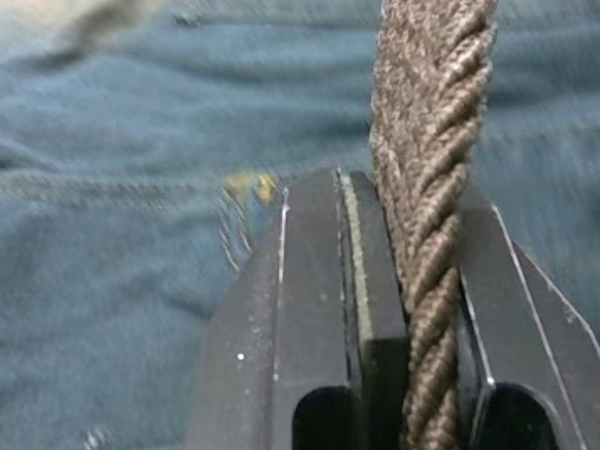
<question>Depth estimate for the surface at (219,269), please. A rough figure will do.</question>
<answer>21 centimetres</answer>
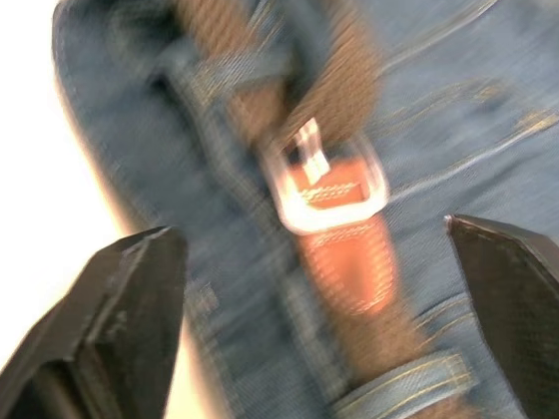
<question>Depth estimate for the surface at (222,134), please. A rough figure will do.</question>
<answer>15 centimetres</answer>
